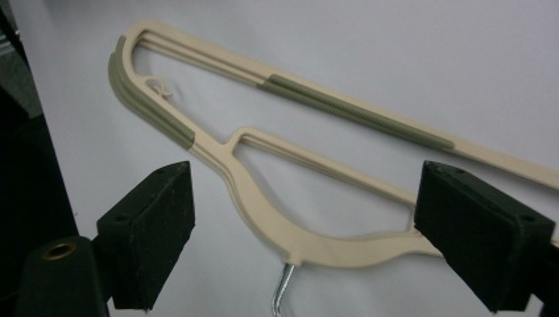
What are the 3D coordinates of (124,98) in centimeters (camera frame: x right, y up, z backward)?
(-12.6, 4.9, -23.2)

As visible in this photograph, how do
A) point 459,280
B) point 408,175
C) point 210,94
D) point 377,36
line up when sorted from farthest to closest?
point 377,36 → point 210,94 → point 408,175 → point 459,280

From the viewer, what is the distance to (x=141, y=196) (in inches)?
2.95

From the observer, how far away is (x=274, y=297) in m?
0.180

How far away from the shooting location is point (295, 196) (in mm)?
206

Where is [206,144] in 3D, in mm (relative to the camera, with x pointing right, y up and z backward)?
(-54, 10, -215)

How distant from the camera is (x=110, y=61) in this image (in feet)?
0.820

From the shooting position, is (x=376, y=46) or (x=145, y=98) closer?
(x=145, y=98)

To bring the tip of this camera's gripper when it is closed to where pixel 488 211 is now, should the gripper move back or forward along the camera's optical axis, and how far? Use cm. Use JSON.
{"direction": "back", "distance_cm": 4.2}

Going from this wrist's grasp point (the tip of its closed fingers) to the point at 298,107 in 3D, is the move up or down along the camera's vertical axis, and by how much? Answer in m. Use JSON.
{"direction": "up", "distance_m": 0.048}

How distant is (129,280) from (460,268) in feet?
0.289

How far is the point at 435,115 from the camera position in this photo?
231 mm

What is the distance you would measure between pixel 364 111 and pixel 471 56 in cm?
12.0

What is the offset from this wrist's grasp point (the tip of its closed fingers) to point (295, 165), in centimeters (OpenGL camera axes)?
(0.4, 0.1, -10.1)

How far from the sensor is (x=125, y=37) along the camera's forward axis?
258 millimetres

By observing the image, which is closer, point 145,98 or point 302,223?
point 302,223

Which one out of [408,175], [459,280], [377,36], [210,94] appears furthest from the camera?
[377,36]

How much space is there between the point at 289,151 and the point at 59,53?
0.735 feet

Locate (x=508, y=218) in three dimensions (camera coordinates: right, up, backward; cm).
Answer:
(5.4, -1.4, -6.7)

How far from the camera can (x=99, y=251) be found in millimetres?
65

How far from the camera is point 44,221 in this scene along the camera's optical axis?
0.751ft

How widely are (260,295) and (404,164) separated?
13.8cm

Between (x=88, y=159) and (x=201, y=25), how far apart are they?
5.97 inches

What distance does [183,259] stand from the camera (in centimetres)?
18.9

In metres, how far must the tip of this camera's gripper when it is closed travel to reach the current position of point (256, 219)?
0.094

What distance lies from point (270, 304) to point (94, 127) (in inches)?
7.41

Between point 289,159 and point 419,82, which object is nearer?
point 289,159
